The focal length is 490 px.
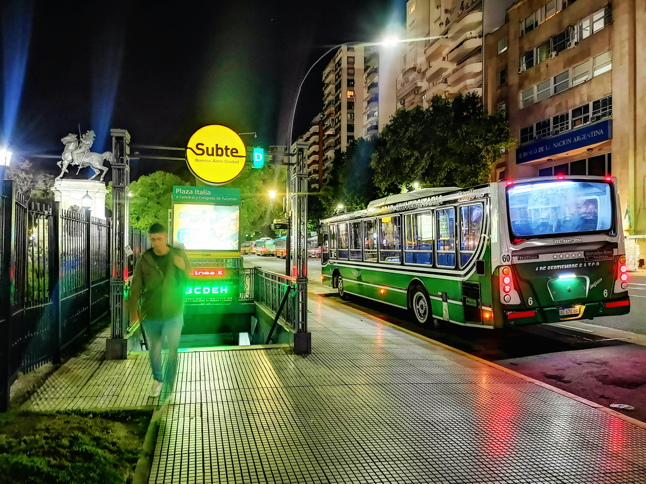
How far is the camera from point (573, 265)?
8.47 meters

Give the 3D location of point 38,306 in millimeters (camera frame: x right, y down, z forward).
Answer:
(-3528, 799, 6035)

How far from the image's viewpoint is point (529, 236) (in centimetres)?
833

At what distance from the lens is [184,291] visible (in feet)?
18.4

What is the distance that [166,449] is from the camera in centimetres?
401

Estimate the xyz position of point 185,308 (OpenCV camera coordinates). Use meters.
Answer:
(-3.64, 1.77, 12.90)

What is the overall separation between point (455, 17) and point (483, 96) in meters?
16.4

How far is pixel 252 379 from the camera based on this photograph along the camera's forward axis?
6.06 meters

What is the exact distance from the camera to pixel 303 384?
19.5 ft

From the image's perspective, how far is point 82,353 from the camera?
24.1 ft

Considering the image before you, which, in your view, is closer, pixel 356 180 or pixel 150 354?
pixel 150 354

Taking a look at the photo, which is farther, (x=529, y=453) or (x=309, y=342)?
(x=309, y=342)

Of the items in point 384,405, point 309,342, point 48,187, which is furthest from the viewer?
point 48,187

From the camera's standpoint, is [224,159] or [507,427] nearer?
[507,427]

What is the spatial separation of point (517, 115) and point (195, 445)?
130 feet

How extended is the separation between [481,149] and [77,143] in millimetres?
25302

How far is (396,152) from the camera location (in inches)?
1224

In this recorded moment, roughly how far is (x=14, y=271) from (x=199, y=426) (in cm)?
249

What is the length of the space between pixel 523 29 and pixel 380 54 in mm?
41782

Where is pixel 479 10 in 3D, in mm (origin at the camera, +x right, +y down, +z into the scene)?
(15166, -22404, 47000)

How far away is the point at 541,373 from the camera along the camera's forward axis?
7.15m

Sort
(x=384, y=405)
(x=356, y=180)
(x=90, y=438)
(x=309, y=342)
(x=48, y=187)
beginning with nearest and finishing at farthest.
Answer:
(x=90, y=438) → (x=384, y=405) → (x=309, y=342) → (x=356, y=180) → (x=48, y=187)

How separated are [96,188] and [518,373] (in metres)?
29.4
